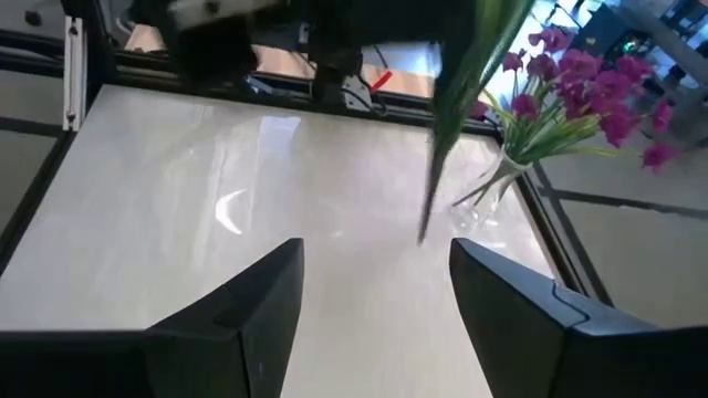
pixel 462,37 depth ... 132 millimetres
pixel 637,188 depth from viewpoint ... 2323 millimetres
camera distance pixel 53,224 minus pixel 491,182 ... -93 millimetres
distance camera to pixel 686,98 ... 2775 millimetres
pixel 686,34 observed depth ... 2688 millimetres
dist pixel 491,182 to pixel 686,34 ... 3415 millimetres
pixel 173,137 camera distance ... 544 millimetres
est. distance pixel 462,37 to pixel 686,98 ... 3763 millimetres
